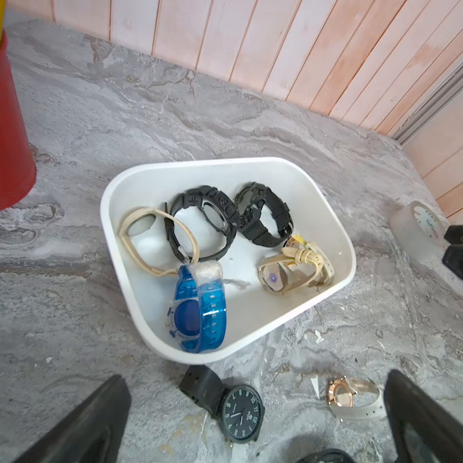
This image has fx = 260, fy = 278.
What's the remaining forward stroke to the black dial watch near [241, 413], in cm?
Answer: roughly 6.9 cm
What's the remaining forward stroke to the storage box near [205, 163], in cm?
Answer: roughly 19.8 cm
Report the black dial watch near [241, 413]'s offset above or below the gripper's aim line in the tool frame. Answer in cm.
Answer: down by 13.4 cm
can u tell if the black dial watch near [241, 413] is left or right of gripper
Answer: left
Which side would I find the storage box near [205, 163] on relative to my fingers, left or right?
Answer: left
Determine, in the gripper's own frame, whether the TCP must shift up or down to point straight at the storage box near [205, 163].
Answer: up
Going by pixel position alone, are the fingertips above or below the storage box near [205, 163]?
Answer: below
